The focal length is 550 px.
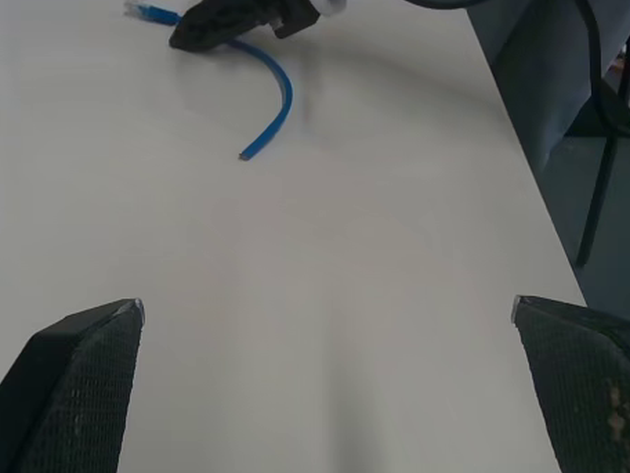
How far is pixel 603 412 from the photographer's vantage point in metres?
0.075

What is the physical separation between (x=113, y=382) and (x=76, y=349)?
1.4 cm

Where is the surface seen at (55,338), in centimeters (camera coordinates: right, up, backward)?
(-3.7, -1.4, -7.5)

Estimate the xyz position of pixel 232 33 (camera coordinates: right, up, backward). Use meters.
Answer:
(-0.059, 0.144, -0.392)

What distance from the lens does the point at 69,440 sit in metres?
0.065

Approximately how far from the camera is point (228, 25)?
0.386 metres

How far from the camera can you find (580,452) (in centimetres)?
8.0

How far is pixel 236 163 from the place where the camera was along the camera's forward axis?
1.105 ft

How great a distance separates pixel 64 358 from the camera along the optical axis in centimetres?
6.9

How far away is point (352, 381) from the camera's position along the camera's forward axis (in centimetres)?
22.6

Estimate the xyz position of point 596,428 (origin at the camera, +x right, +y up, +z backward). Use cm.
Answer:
(3.9, -2.7, -7.7)

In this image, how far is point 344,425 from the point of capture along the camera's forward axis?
20.9 cm

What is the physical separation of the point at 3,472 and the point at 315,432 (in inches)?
6.42

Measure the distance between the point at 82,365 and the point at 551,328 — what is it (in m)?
0.072

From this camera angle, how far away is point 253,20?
378 mm
